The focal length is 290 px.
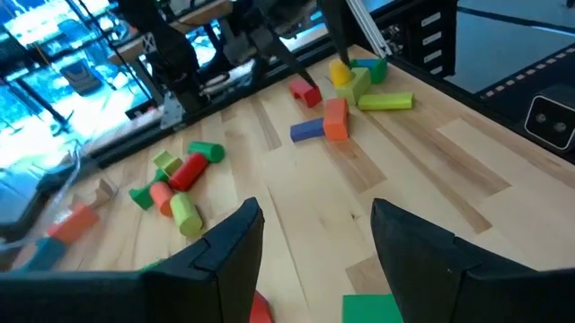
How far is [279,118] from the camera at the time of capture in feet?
1.65

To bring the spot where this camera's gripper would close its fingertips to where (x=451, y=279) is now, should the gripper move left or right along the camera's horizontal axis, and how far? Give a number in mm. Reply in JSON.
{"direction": "right", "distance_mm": 24}

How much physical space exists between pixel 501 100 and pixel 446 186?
151.8 cm

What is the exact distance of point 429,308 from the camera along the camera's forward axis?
0.231ft

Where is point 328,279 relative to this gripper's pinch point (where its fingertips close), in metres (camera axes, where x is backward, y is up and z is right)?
(-0.160, -0.088, 0.025)

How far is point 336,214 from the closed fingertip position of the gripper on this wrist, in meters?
0.21

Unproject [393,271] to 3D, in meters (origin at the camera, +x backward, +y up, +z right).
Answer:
(-0.089, -0.033, 0.032)

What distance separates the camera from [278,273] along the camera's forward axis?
292 mm

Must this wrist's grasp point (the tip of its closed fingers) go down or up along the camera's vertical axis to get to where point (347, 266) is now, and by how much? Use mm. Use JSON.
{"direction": "down", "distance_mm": 76}

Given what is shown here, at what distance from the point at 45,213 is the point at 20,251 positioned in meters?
0.08

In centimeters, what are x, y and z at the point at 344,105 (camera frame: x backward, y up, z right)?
(-40.9, 8.3, 7.6)

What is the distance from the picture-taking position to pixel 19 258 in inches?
18.77

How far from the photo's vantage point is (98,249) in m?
0.42

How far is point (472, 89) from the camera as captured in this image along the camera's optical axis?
159.9 cm

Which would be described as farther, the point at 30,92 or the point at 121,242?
the point at 30,92

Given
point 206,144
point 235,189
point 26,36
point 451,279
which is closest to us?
point 451,279

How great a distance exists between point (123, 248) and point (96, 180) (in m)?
0.18

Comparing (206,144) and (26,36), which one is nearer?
(206,144)

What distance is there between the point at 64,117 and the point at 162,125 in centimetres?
417.1

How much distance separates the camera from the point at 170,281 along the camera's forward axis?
41 millimetres

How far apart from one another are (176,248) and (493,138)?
394 mm

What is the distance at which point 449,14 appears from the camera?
2.009ft

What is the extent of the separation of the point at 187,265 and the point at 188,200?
1.167ft

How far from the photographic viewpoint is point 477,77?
1648mm

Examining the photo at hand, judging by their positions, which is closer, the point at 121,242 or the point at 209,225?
the point at 209,225

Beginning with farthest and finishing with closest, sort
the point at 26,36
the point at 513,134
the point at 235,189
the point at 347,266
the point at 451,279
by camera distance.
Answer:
the point at 26,36
the point at 235,189
the point at 513,134
the point at 347,266
the point at 451,279

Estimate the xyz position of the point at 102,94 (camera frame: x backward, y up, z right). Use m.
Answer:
(-3.803, 0.920, -2.475)
